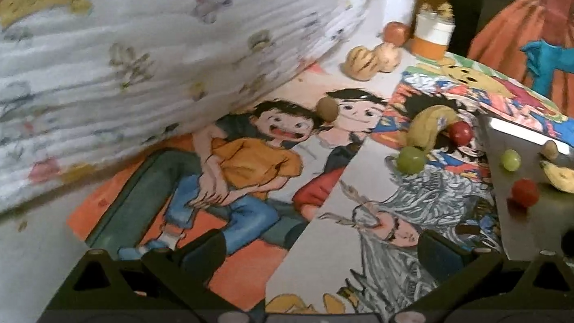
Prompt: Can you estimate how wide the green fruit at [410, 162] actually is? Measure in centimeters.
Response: 2.7 centimeters

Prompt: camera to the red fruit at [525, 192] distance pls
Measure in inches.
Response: 9.7 inches

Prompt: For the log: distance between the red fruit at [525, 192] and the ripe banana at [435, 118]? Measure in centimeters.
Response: 12.7 centimeters

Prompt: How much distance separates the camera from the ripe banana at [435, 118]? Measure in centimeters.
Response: 31.2 centimeters

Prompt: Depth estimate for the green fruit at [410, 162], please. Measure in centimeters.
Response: 26.5 centimeters

